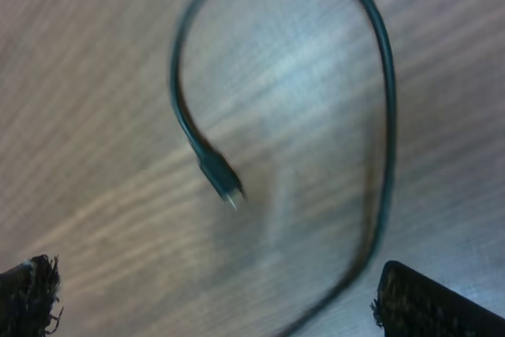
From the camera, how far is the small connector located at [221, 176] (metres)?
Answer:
0.172m
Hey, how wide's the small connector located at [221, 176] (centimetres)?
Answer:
1.3cm
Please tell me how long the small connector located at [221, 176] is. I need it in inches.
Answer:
1.3in
